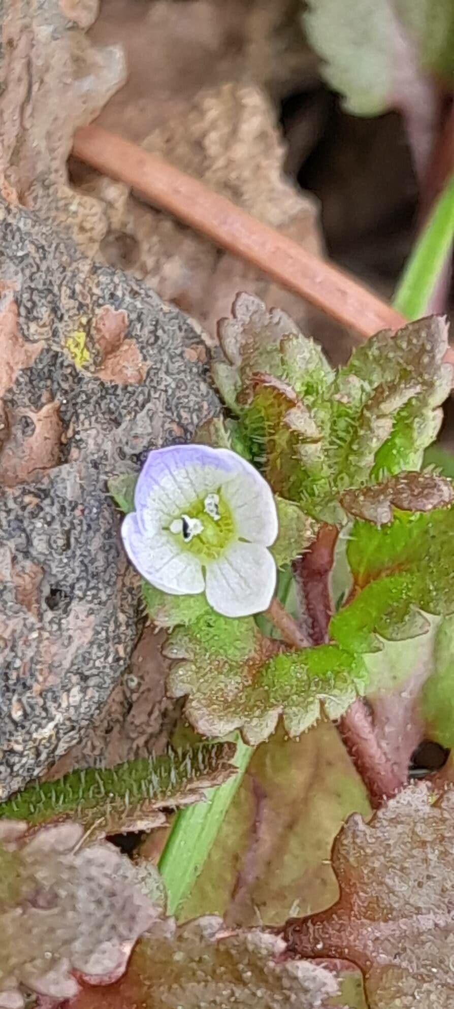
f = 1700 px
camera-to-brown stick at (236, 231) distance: 7.1 cm
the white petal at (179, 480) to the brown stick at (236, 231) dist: 1.4 cm
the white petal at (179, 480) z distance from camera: 6.1 cm
